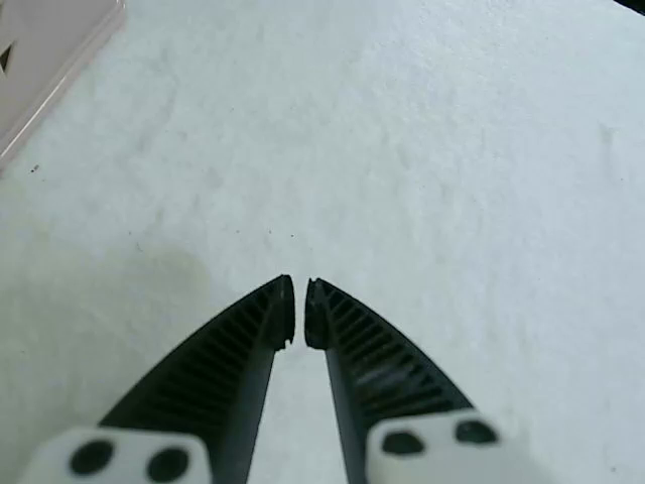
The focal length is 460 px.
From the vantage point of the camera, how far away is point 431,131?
10.60 inches

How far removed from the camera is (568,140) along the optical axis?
305mm

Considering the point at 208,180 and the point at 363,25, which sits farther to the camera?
the point at 363,25

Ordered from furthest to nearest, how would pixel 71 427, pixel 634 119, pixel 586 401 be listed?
1. pixel 634 119
2. pixel 586 401
3. pixel 71 427

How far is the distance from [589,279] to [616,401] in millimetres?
65

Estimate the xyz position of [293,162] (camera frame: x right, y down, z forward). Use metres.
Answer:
(-0.012, -0.036, 0.230)

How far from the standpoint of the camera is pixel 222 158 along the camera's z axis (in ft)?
0.716

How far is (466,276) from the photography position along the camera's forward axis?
23.2 centimetres

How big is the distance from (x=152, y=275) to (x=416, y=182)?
0.471ft

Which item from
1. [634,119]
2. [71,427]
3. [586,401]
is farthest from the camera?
[634,119]

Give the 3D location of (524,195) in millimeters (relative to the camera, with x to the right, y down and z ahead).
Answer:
(122, -23, 269)

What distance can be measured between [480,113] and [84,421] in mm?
266

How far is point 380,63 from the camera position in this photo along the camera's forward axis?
282mm

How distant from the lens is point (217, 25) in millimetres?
255

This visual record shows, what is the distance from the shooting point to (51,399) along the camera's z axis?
0.157 metres

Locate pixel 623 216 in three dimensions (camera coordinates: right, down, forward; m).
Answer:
(0.192, -0.012, 0.288)

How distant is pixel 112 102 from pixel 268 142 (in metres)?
0.074

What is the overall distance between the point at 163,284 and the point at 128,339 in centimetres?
2.4

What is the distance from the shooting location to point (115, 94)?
0.709 ft

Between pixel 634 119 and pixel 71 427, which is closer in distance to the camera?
pixel 71 427

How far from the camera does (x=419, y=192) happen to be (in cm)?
24.6

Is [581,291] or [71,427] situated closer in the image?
[71,427]

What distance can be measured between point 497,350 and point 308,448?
0.335 ft
